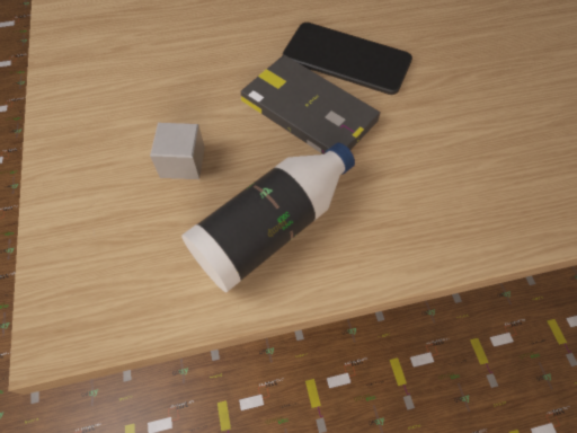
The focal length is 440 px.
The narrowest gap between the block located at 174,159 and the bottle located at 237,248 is 6 cm.
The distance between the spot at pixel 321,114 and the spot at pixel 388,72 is 11 cm.
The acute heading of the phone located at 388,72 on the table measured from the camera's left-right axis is 24°.
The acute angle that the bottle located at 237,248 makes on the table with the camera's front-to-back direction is 47°.
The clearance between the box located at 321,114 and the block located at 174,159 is 8 cm.
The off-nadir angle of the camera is 28°.
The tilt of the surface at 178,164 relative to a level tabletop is 90°.
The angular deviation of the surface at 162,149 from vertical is 88°.
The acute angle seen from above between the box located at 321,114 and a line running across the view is 40°.
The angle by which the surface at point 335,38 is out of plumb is 90°.
